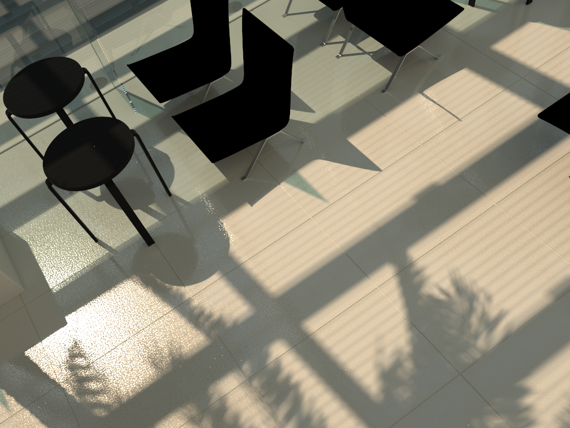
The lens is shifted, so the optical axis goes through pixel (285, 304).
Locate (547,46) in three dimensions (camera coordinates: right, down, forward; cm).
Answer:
(234, -230, 433)

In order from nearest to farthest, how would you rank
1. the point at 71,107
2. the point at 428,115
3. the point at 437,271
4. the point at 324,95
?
the point at 437,271, the point at 428,115, the point at 324,95, the point at 71,107

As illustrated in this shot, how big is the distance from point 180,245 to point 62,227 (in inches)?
45.1

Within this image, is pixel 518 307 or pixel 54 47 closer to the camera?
pixel 518 307

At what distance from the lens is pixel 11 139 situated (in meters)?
4.77

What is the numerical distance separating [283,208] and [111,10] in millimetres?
2539

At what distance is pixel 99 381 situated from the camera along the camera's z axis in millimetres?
3498

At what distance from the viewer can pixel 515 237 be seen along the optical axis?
351cm

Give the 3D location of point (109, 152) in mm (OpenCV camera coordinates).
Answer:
(-1243, -1074, 3445)

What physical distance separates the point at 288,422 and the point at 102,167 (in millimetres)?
2170

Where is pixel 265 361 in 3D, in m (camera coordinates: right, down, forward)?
(-0.14, 0.40, 3.37)

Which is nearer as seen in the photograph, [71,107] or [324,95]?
[324,95]

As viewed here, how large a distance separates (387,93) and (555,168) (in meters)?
1.58

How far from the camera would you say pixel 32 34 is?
4239 millimetres

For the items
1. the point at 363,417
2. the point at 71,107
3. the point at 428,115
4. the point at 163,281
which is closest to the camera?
the point at 363,417

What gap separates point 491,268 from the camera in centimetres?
343

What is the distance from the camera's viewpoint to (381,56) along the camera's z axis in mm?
4606

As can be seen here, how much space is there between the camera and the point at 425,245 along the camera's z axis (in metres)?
3.60

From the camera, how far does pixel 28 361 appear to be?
3666 millimetres

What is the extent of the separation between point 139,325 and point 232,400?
0.97 m

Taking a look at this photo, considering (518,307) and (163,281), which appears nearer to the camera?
(518,307)

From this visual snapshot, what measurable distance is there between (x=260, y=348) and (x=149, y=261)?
1.24 m

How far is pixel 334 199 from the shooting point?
3921 mm
